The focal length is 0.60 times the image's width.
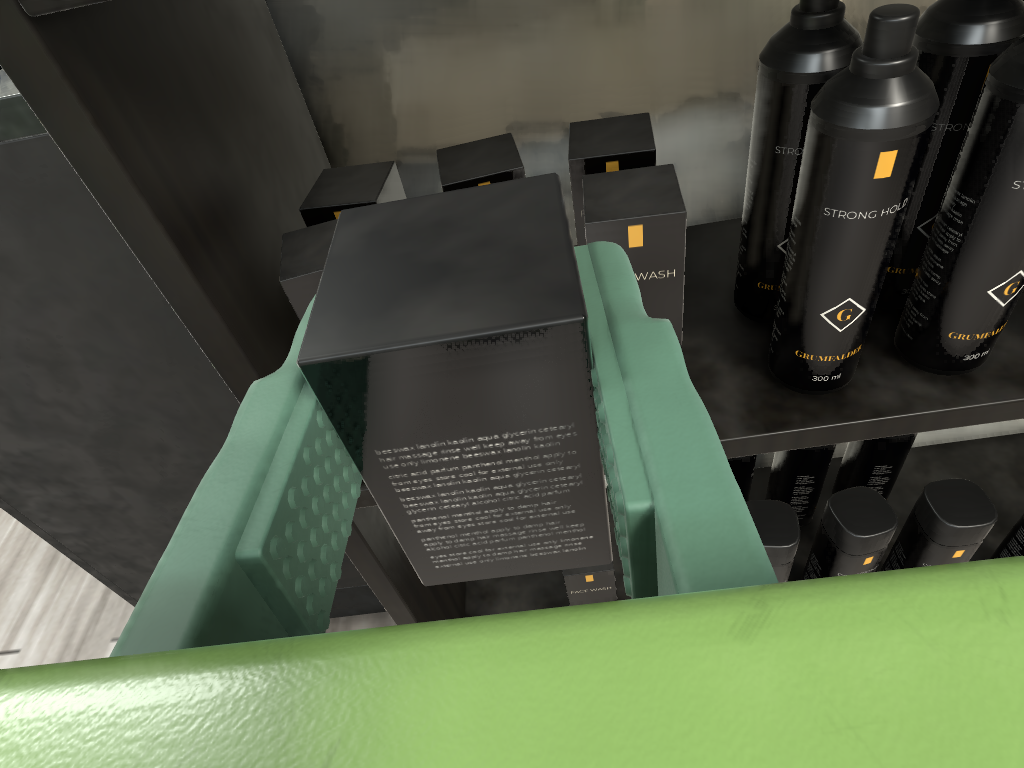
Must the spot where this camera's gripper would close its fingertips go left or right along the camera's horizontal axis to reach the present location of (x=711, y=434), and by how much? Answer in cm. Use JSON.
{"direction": "right", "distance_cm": 3.3}

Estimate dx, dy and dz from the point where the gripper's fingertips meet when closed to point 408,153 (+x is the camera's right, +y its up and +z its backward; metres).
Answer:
(-0.074, 0.159, -0.349)

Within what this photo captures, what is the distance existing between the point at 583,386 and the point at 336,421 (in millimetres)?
40

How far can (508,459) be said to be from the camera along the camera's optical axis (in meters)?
0.11

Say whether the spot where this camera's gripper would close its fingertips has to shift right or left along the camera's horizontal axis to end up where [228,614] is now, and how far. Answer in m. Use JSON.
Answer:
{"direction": "left", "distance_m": 0.025}

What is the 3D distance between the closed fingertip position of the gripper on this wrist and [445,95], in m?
0.37

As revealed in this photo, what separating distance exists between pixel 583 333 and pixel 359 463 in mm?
47

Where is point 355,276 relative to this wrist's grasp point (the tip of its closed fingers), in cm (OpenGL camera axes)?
(-1.8, -0.5, 4.0)

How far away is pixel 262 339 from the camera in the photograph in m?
0.34

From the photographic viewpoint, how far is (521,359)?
93mm

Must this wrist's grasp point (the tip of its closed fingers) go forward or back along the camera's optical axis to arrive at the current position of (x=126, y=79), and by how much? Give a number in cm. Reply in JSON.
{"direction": "forward", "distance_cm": 11.2}

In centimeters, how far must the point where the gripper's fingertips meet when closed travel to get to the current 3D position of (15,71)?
20.2

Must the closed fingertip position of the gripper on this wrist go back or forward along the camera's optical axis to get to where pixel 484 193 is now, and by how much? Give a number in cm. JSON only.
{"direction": "back", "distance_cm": 2.7}

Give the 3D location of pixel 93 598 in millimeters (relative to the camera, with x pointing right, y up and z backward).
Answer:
(-803, -412, -1199)

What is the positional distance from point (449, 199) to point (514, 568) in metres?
0.08

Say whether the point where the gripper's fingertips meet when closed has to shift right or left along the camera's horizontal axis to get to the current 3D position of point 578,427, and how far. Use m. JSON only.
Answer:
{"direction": "right", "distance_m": 0.019}

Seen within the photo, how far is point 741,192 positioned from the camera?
0.53 meters

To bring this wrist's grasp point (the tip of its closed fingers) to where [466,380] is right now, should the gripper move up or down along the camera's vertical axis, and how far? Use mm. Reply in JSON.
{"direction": "down", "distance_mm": 22}

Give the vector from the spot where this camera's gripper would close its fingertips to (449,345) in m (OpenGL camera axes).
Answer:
(-0.001, -0.017, 0.054)

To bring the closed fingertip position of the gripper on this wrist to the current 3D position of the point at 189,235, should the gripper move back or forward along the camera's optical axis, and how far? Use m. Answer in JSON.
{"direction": "forward", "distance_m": 0.140}
